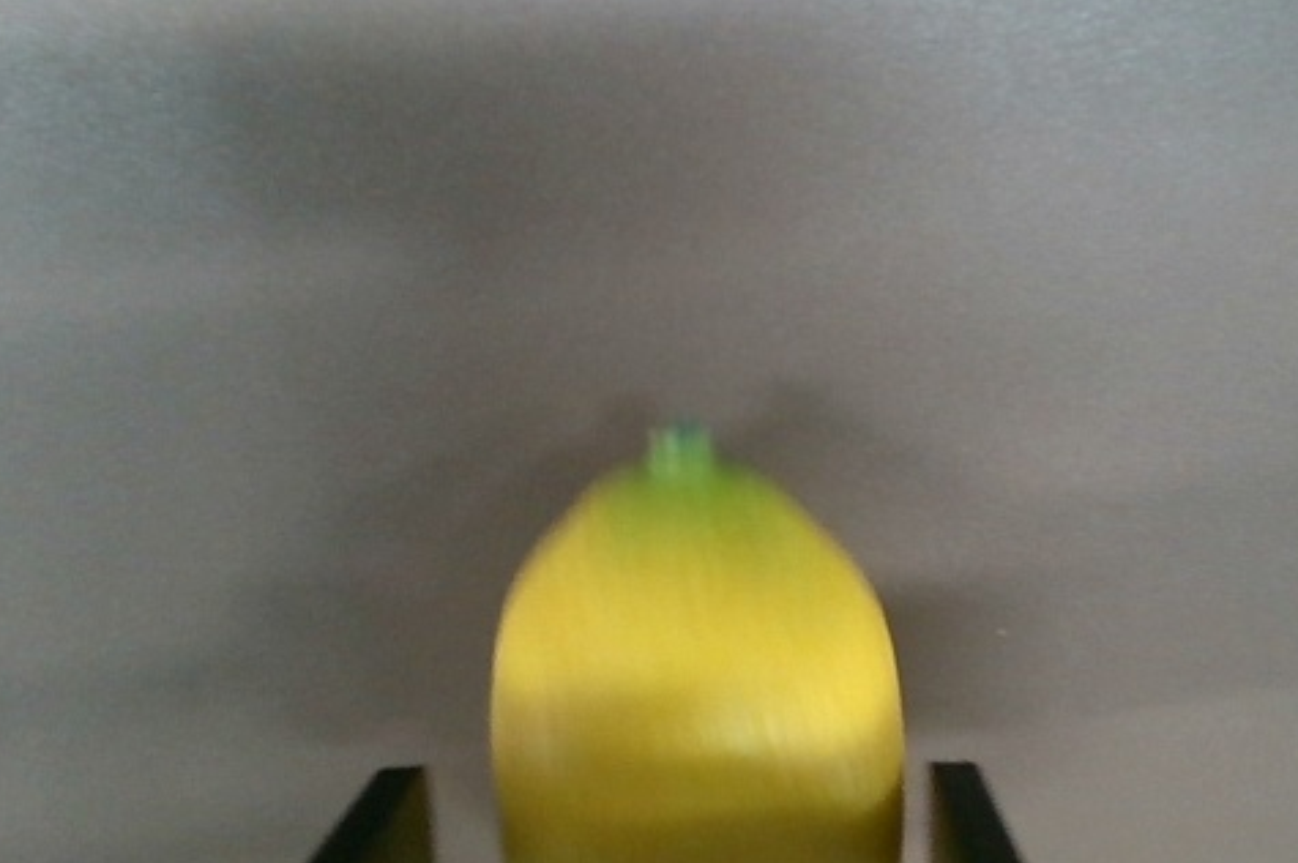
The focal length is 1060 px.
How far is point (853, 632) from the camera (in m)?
0.141
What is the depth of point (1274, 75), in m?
0.151
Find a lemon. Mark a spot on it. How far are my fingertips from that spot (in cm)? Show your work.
Where the fingertips would meet: at (680, 796), depth ≈ 16.4 cm
Lemon: at (698, 741), depth ≈ 12.7 cm
Forward = object depth - fingertip depth = 12.7 - 16.4 = -3.7 cm
Right of the fingertips ≈ 0.5 cm
Down from the fingertips ≈ -2.0 cm
Total distance = sqrt(forward^2 + right^2 + down^2) = sqrt((-3.7)^2 + 0.5^2 + (-2.0)^2) = 4.2 cm
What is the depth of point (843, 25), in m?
0.149
